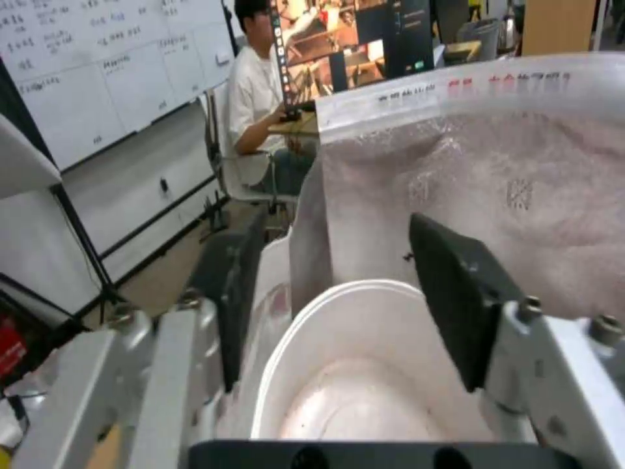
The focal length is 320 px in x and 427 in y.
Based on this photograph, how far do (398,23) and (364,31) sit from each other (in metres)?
0.130

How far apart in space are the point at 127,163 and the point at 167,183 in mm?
357

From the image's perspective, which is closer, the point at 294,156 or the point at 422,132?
the point at 422,132

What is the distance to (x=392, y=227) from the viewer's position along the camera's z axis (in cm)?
31.1

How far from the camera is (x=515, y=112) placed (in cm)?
23.9

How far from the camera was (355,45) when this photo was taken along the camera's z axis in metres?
1.217

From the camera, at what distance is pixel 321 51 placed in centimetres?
122.2

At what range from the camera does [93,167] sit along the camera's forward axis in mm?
2333

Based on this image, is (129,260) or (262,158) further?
(129,260)

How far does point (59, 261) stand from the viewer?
2297 mm

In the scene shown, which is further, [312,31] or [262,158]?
[262,158]

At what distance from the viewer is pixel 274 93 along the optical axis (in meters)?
1.854

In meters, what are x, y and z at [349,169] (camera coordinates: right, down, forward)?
(0.035, -0.047, 0.292)

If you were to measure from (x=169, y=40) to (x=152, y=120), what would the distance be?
20.49 inches

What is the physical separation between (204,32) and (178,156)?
2.792ft

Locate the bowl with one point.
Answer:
(351, 371)

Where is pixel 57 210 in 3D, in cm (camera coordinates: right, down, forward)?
(-181.2, -14.5, 223.7)

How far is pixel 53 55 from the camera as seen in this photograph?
1.976 metres
